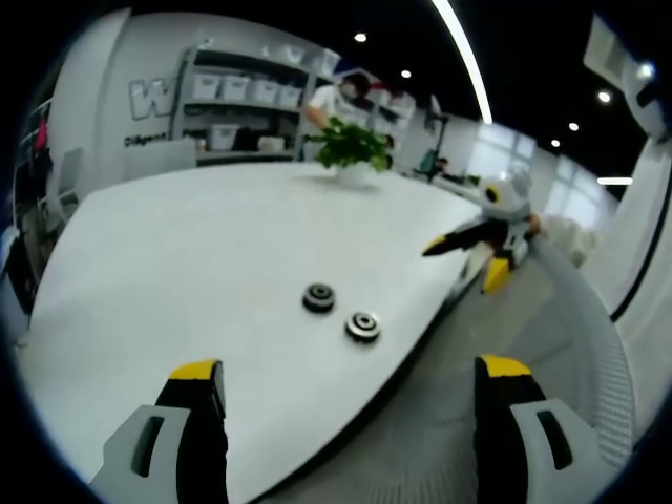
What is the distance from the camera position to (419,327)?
0.957ft

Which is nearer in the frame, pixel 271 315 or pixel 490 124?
pixel 271 315

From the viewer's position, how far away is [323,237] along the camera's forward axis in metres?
0.47

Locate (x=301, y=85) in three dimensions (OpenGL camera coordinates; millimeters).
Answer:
(-520, 2143, -2152)

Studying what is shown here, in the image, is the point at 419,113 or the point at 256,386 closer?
the point at 256,386

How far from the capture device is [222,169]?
0.95 metres

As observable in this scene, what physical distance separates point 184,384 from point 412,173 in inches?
89.22

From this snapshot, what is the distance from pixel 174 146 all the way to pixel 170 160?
7.9cm

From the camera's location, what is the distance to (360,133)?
82.9cm

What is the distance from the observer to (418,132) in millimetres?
4280

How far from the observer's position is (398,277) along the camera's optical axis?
39.5 centimetres

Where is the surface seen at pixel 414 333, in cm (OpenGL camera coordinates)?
(9.6, -10.3, -28.0)

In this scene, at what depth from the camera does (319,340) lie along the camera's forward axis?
0.24 m

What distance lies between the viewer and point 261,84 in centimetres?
160.1

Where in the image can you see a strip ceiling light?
[462, 53]

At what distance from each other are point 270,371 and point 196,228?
37.3cm

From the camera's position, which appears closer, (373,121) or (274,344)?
(274,344)

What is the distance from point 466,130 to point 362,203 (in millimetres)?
4764
